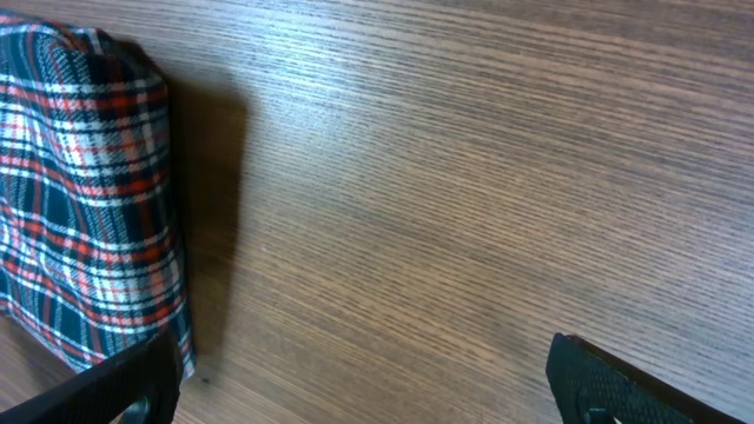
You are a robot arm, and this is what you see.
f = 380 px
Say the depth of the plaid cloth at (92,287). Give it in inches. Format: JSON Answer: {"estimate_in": 7.8}
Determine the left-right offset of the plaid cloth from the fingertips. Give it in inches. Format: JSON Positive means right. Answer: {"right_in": -5.8}
